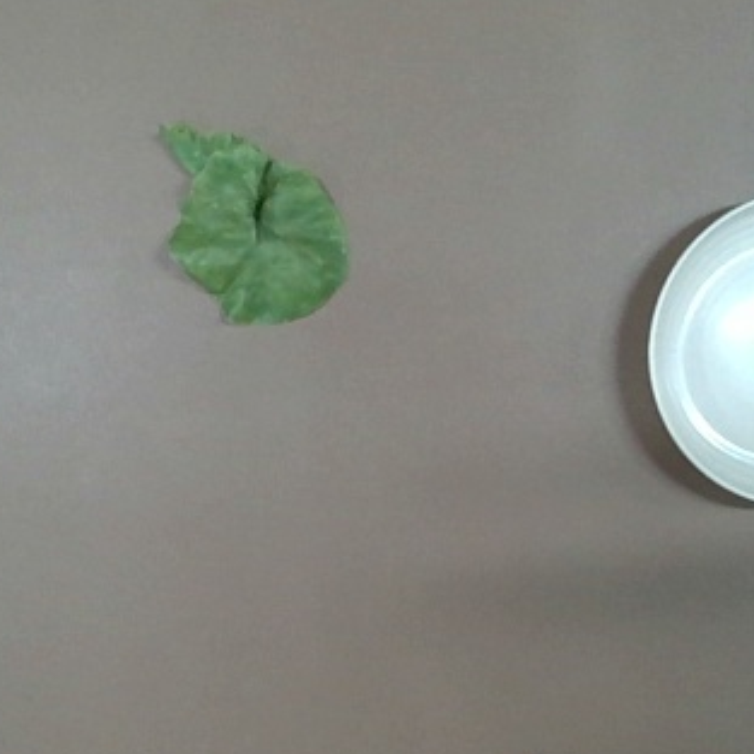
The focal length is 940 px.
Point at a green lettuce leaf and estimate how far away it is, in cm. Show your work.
Pixel: (258, 237)
Endpoints: (251, 142), (263, 323)
Size in pixels = √((263 − 251)² + (323 − 142)²) = 181 px
Physical size ≈ 11.2 cm
Depth = focal length × physical size ÷ size in pixels = 940 × 11.2 ÷ 181 = 58.2 cm
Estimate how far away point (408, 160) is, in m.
0.591
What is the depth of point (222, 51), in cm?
58.5
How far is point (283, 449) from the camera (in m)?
0.604
